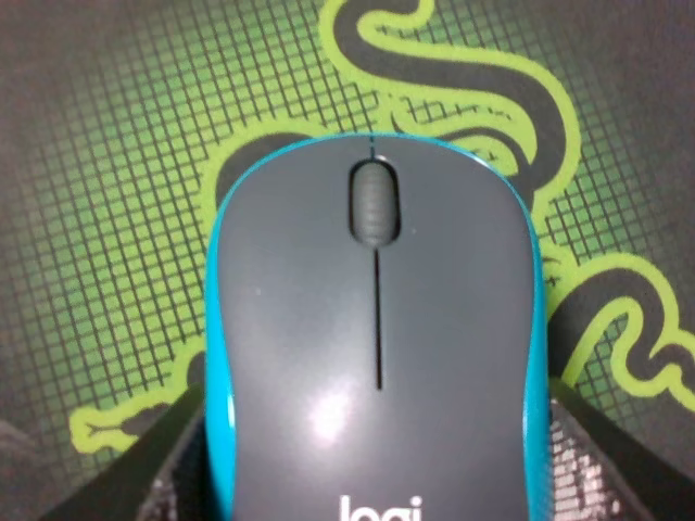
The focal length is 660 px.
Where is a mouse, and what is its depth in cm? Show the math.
Location: (377, 339)
Edges: (205, 326), (545, 326)
Size in the image = 545 − 205 = 340 px
Real size ≈ 5.5 cm
Depth = focal length × real size ÷ size in the image = 660 × 5.5 ÷ 340 = 10.7 cm
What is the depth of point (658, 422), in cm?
15.6
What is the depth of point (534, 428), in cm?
9.9
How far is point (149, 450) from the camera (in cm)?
9.9
